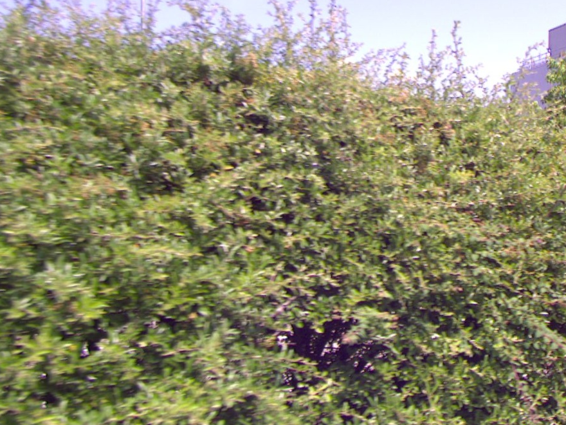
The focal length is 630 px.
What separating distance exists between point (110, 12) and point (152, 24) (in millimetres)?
157

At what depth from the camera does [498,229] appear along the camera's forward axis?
6.01 ft

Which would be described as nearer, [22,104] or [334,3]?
[334,3]

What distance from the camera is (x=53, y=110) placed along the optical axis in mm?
31724

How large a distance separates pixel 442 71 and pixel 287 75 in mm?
794

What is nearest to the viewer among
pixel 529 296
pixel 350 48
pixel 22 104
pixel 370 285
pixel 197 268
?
pixel 197 268

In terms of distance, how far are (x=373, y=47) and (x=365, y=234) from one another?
1070 millimetres

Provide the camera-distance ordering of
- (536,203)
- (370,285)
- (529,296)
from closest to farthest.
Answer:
(370,285), (529,296), (536,203)

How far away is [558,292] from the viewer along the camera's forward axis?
1903 millimetres

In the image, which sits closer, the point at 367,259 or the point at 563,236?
the point at 367,259

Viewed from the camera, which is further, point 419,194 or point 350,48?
point 350,48

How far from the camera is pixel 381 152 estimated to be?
6.43ft

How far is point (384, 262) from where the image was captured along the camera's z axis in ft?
5.74

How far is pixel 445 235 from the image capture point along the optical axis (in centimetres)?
165

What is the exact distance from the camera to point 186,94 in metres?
34.2

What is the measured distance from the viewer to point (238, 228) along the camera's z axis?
1.58 metres

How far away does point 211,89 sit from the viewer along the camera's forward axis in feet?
113

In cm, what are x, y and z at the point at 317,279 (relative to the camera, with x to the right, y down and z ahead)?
(9, 17, 169)

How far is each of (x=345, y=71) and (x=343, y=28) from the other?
0.15 metres

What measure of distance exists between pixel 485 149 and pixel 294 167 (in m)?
0.71

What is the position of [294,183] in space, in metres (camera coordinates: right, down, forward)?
(0.04, -0.07, 1.70)

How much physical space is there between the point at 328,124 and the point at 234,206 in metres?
0.39

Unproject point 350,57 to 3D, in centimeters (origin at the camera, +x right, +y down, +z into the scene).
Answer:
(26, -57, 242)
